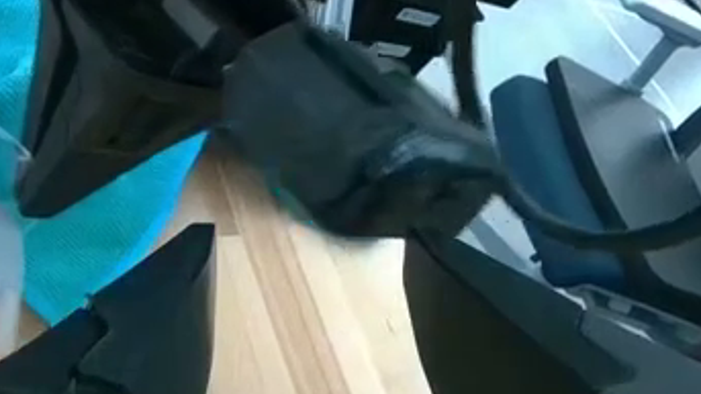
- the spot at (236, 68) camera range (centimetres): 10.4
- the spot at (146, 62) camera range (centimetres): 13.1
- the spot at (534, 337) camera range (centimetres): 7.2
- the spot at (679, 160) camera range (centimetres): 154.3
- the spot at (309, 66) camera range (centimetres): 10.2
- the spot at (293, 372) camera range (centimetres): 26.0
